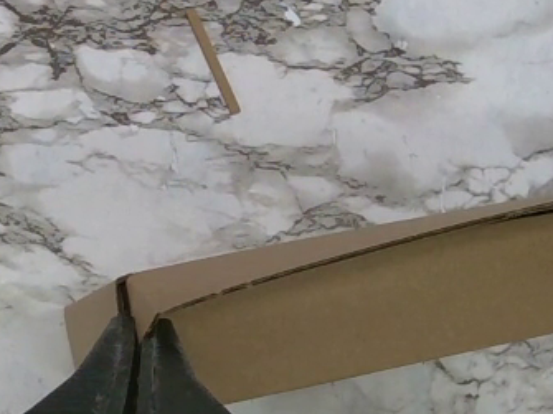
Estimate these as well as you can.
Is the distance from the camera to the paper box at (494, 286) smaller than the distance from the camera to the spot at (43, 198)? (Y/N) Y
